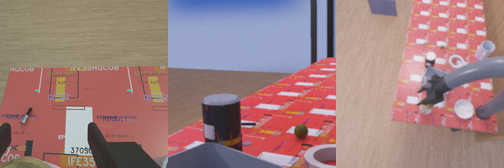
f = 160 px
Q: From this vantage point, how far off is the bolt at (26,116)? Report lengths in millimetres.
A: ~253 millimetres
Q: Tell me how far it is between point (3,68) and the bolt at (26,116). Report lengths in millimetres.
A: ~1009 millimetres
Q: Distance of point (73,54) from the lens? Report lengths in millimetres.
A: ~1178 millimetres
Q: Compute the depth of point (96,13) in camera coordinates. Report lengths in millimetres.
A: ~1385 millimetres
